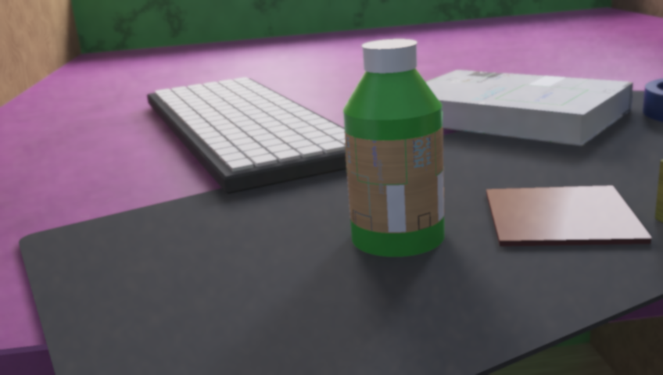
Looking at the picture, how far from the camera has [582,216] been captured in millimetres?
418

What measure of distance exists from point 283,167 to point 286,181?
0.012m

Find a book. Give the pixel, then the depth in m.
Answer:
(531, 105), 0.587 m

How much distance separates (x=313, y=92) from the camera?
0.833m

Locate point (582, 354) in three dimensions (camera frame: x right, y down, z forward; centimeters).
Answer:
(58.1, 38.7, 160.3)

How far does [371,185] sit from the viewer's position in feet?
1.258

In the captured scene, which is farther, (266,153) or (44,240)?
(266,153)

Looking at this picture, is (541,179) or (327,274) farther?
(541,179)

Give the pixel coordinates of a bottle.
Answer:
[394, 155]

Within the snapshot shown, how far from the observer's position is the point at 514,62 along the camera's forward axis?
36.19 inches

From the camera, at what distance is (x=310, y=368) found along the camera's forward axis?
0.299 metres

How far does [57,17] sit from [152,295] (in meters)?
0.948

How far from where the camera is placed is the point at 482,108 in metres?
0.605

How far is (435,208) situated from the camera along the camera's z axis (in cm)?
39.4

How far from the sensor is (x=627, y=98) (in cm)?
63.9

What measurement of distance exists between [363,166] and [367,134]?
19 millimetres

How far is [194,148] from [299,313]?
0.945ft

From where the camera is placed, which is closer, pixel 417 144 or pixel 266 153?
pixel 417 144

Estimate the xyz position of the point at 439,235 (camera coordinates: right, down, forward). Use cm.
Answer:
(6.3, 2.8, 40.3)
